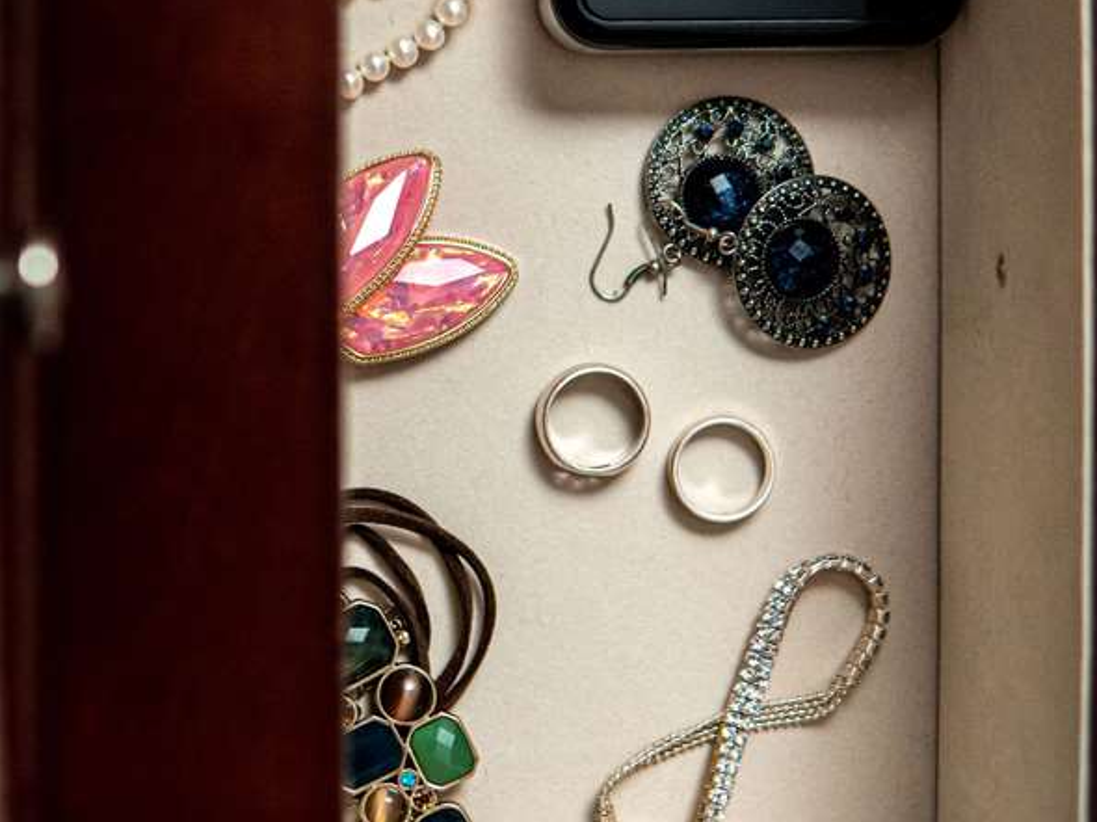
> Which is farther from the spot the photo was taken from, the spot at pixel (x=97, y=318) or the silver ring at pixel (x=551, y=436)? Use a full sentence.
Given the spot at pixel (x=97, y=318) and the silver ring at pixel (x=551, y=436), the farther one from the lens is the silver ring at pixel (x=551, y=436).
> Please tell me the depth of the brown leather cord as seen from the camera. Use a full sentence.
The camera is separated from the brown leather cord by 46.8 cm.
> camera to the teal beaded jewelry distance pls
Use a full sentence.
Along the camera's viewing axis, the teal beaded jewelry is 46.5 cm out.
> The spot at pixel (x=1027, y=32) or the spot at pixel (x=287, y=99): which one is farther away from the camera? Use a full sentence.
When the spot at pixel (x=1027, y=32) and the spot at pixel (x=287, y=99) are compared by camera distance, the farther is the spot at pixel (x=1027, y=32).
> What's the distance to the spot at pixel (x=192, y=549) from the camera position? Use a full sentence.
Looking through the camera, the spot at pixel (x=192, y=549) is about 31.9 cm away.
